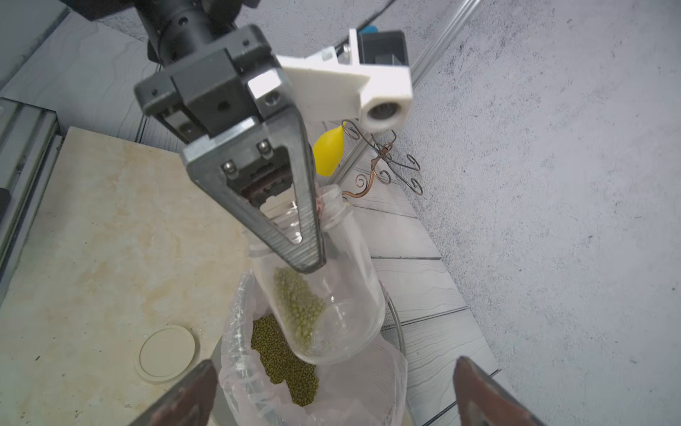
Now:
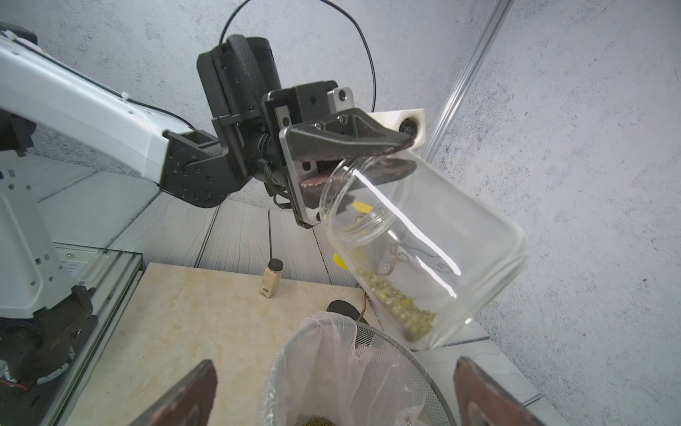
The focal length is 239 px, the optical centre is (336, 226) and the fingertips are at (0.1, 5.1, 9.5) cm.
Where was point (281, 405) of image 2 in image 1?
[248, 322]
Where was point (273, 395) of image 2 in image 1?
[241, 315]
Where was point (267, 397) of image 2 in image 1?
[235, 317]
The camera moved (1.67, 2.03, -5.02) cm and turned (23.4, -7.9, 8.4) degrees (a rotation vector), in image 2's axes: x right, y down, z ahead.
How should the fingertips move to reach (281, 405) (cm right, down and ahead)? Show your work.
Match in image 1: (248, 322)
Lens distortion: small
With the camera's turn undone = (248, 322) rotated by (-23.4, 7.9, -8.4) degrees = (290, 473)
Disparity in y = 473 - 405 = 68 px
Pixels from centre = 473 - 226 = 247 px
Depth = (focal length * move down - pixels from centre * move ahead) / disparity = (239 * 2.03 - 247 * (-5.02)) / 68 = (485.17 - (-1239.94)) / 68 = 1725.11 / 68 = 25.4 cm
Right of the camera ≈ -5.9 cm
Down from the camera ≈ 17.8 cm
Offset = (right, down, depth) - fingertips = (-5.9, 17.8, 25.4) - (0.1, 5.1, 9.5) = (-6.0, 12.7, 15.9) cm
Between the fingers? no
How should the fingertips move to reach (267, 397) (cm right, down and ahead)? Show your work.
Match in image 1: (235, 317)
Lens distortion: small
With the camera's turn undone = (235, 317) rotated by (-23.4, 7.9, -8.4) degrees = (274, 466)
Disparity in y = 466 - 397 = 69 px
Pixels from centre = 466 - 226 = 240 px
Depth = (focal length * move down - pixels from centre * move ahead) / disparity = (239 * 2.03 - 240 * (-5.02)) / 69 = (485.17 - (-1204.8)) / 69 = 1689.97 / 69 = 24.5 cm
Right of the camera ≈ -7.1 cm
Down from the camera ≈ 16.3 cm
Offset = (right, down, depth) - fingertips = (-7.1, 16.3, 24.5) - (0.1, 5.1, 9.5) = (-7.2, 11.2, 15.0) cm
Between the fingers? no
